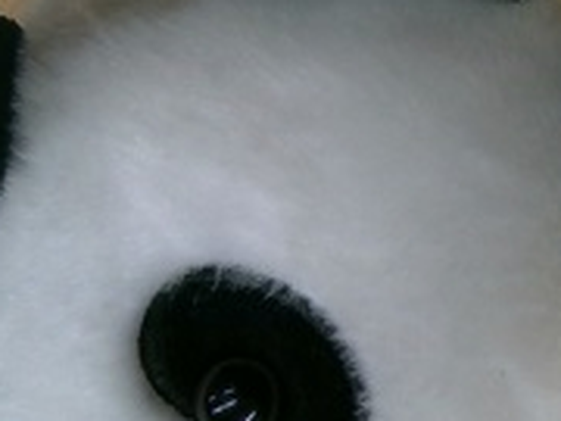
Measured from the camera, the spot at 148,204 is 3 in away.
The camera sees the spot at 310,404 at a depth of 3 in.
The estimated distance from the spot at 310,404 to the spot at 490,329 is 1 in.
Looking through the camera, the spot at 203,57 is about 3 in away.
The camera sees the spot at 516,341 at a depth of 3 in.
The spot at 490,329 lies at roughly 3 in from the camera.
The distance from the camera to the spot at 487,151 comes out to 3 in.
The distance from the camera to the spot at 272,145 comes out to 3 in.
